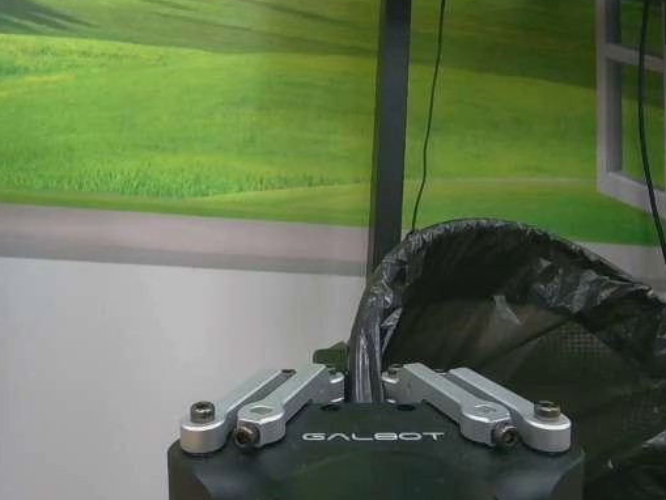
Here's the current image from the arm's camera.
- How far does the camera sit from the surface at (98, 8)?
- Around 86.0 cm
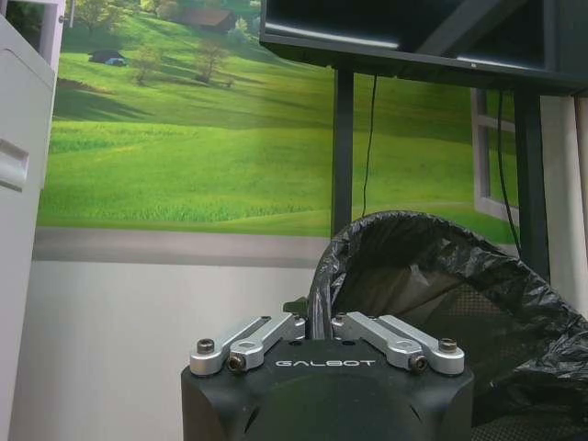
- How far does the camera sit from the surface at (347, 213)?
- Around 84.6 cm
